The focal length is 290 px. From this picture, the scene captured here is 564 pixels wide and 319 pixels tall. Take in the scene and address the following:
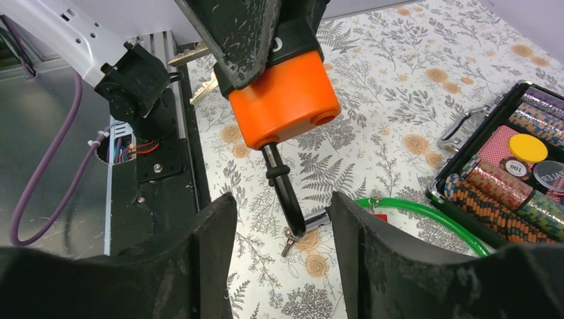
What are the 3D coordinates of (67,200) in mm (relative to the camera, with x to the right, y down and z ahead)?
(-325, 56, 426)

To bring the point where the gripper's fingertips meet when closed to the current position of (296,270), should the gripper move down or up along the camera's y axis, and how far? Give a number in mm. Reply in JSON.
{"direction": "down", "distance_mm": 119}

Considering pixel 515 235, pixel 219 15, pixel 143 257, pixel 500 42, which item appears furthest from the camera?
pixel 500 42

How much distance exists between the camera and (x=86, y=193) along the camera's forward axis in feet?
1.437

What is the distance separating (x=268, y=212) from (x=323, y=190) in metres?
0.088

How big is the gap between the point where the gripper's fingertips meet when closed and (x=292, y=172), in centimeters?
29.5

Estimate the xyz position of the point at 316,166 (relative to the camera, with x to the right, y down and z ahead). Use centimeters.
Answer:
(5.0, 0.6, 44.8)

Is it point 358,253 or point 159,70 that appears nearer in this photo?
point 358,253

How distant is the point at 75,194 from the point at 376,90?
0.534 meters

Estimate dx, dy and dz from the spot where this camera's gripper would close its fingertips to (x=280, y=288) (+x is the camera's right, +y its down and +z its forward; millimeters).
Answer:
(-5, 137, 204)

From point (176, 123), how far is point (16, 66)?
43.3 cm

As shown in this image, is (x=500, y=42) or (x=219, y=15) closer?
(x=219, y=15)

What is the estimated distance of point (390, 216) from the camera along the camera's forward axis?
1.307 ft

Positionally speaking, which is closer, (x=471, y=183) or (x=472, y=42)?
(x=471, y=183)

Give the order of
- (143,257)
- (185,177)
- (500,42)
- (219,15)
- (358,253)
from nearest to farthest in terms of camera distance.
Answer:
(143,257) → (358,253) → (219,15) → (185,177) → (500,42)

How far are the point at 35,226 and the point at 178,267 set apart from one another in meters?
0.480

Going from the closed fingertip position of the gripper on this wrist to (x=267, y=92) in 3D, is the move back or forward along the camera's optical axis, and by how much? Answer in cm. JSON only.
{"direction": "back", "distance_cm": 3.6}

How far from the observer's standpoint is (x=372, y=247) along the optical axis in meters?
0.080

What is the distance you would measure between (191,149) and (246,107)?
390 millimetres

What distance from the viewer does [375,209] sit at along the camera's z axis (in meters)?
0.405

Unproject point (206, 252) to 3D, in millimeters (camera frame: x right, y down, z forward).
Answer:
(-26, 30, 94)

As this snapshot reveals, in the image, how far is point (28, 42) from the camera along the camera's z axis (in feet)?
1.945

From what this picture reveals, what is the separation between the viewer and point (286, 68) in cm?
11.2

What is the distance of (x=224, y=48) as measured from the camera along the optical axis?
0.113 meters

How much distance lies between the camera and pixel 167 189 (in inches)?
17.11

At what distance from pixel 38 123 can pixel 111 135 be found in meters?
0.152

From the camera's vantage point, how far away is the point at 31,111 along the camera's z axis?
541mm
